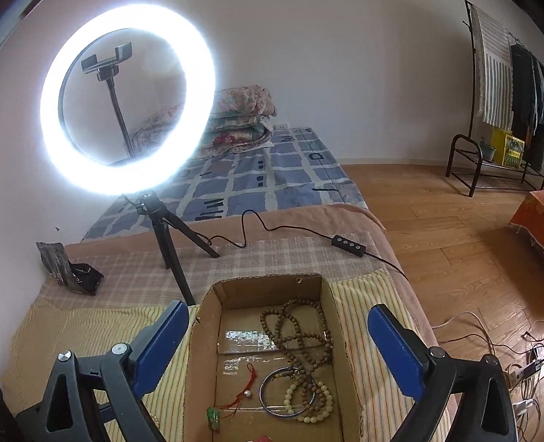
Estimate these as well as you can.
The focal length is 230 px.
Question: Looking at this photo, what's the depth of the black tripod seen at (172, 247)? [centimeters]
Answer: approx. 33.9 cm

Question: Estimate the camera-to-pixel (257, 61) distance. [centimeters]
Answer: approx. 119.7 cm

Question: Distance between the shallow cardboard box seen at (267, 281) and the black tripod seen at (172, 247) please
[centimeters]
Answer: approx. 16.5 cm

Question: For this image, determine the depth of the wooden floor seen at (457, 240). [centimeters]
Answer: approx. 81.8 cm

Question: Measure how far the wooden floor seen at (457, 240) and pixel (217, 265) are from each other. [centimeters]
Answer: approx. 108.4 cm

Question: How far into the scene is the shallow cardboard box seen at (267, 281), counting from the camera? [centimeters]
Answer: approx. 30.5 cm

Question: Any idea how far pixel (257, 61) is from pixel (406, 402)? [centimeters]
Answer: approx. 165.5 cm

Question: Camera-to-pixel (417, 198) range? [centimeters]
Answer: approx. 114.8 cm

